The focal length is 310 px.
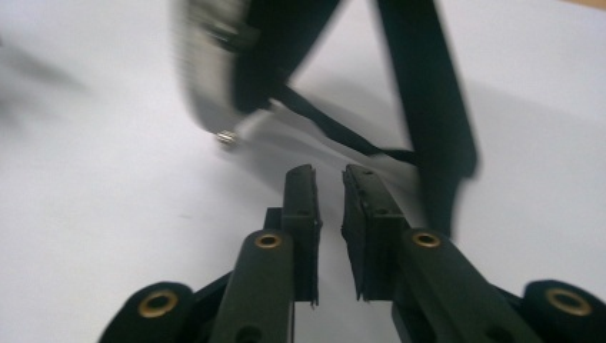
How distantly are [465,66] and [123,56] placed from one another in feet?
0.84

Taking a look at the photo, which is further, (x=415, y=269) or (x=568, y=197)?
(x=568, y=197)

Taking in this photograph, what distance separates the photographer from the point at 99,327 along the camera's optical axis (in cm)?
11.6

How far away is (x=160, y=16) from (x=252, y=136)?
0.613 ft

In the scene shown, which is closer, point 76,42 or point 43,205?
point 43,205

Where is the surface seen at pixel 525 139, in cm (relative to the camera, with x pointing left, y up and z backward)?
(-12.8, 1.8, -17.7)

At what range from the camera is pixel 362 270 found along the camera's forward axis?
0.08 meters

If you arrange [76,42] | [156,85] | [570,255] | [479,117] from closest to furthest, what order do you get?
1. [570,255]
2. [479,117]
3. [156,85]
4. [76,42]

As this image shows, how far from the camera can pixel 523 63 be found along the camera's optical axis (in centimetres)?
22.5

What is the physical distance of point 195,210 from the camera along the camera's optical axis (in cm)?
14.9

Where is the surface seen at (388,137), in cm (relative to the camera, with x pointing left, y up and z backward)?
(-4.9, 1.9, -17.9)

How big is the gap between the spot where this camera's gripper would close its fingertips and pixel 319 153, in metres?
0.06

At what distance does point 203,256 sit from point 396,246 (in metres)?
0.09

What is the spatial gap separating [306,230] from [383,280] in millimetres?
23

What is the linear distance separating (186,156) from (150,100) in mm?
62

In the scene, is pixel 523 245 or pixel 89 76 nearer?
pixel 523 245

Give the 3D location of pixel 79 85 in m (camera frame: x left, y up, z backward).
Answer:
(0.156, 0.060, -0.216)

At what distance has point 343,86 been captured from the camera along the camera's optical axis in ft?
0.69

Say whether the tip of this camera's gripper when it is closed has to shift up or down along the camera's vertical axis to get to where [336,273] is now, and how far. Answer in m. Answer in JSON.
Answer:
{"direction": "down", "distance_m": 0.036}

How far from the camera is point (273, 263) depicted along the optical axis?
0.06 metres

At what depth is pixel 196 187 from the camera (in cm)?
15.8

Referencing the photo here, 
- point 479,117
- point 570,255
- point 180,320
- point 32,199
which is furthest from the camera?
point 479,117

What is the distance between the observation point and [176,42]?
0.825ft

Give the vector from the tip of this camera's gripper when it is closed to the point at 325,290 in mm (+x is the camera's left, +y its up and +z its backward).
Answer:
(0, -42, -12)

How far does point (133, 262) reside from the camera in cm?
13.3

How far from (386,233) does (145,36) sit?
0.888ft

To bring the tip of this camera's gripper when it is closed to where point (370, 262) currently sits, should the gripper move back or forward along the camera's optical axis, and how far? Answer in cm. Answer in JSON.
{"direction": "back", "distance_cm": 3.7}
